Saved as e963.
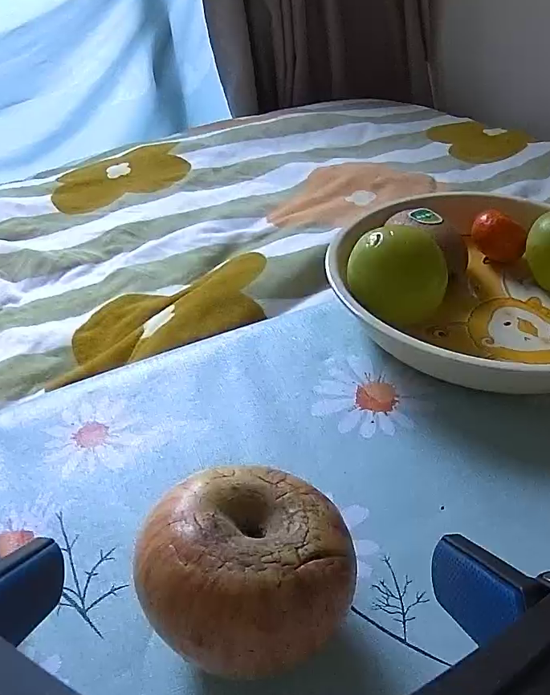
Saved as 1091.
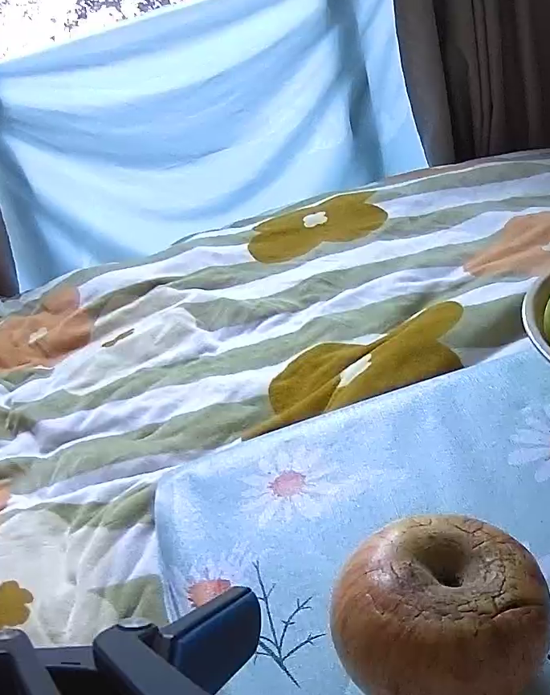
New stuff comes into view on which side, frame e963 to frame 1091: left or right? left
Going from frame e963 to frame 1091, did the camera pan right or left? left
